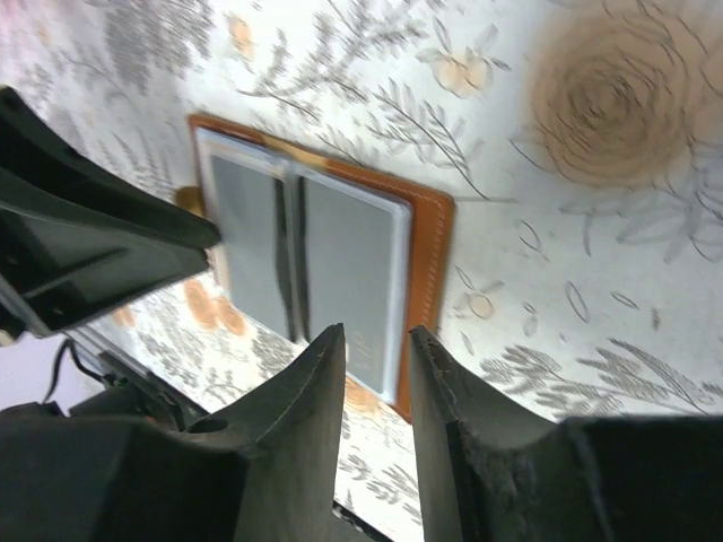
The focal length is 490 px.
How far left or right of the fingertips is the grey card at (355,220)? Measure in centimeters. Count left as positive.
+0.8

Distance the end effector must still advance to come level with the grey card at (355,220)? Measure in centimeters.
5.9

